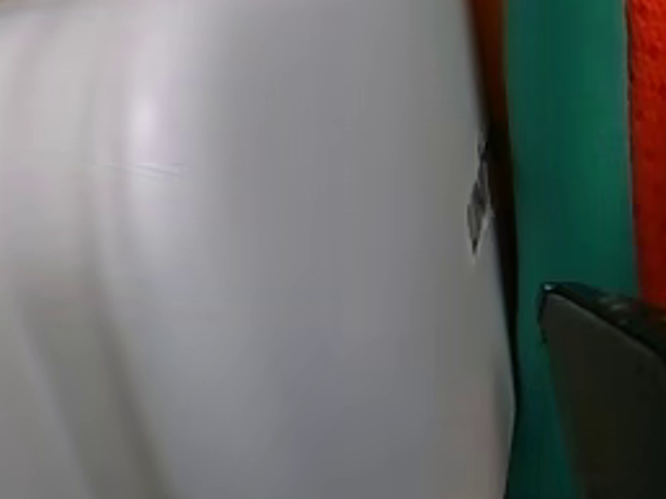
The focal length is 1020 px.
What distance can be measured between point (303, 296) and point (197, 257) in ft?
0.05

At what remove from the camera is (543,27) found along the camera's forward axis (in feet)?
0.45

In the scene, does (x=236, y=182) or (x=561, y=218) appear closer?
(x=236, y=182)

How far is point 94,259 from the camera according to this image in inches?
2.77

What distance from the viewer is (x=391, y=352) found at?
0.351 feet

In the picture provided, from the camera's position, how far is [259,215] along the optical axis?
0.271 ft

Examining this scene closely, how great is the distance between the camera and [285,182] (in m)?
0.09

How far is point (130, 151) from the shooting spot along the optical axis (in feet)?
0.24

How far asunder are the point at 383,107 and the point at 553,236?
1.86 inches

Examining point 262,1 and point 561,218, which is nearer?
point 262,1

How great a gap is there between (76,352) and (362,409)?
0.04m

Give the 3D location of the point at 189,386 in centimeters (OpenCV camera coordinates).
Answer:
(-1.1, 1.0, 7.5)

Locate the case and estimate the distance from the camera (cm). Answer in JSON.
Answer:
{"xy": [179, 365], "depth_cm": 7.4}

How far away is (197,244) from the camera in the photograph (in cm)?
7.5

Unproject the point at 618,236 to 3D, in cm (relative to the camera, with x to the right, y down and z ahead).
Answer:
(3.7, -0.2, 14.4)

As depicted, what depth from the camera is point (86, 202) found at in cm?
7.0
